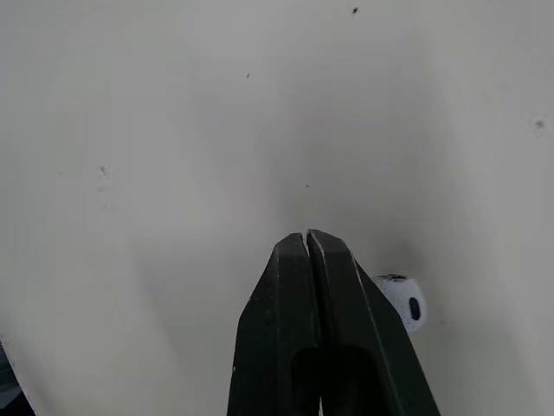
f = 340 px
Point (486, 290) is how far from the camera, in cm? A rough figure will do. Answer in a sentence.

Relative to the camera, point (486, 290) sits at a depth of 12 cm.

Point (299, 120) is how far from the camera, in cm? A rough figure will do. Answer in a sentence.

Relative to the camera, point (299, 120) sits at a depth of 11 cm.

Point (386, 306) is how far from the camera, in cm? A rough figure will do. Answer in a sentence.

Relative to the camera, point (386, 306) sits at a depth of 7 cm.

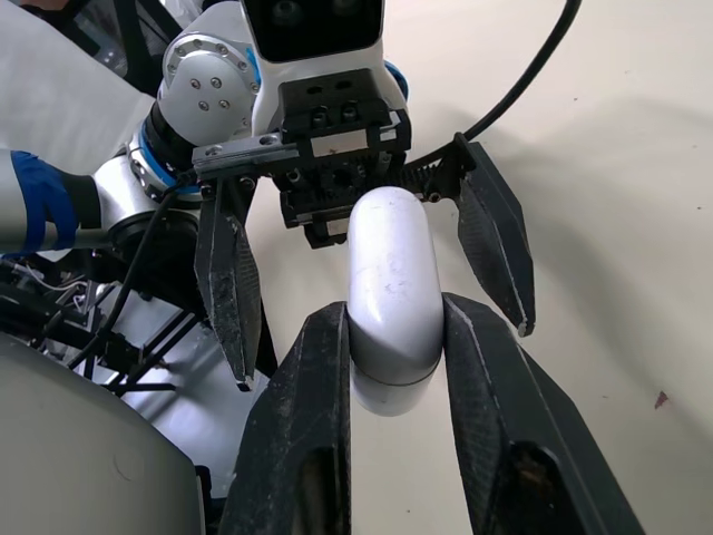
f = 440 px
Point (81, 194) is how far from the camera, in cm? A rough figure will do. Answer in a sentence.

Relative to the camera, point (81, 194) sits at a depth of 30 cm.

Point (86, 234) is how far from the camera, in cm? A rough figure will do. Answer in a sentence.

Relative to the camera, point (86, 234) sits at a depth of 30 cm.

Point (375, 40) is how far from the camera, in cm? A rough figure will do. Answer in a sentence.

Relative to the camera, point (375, 40) sits at a depth of 14 cm.

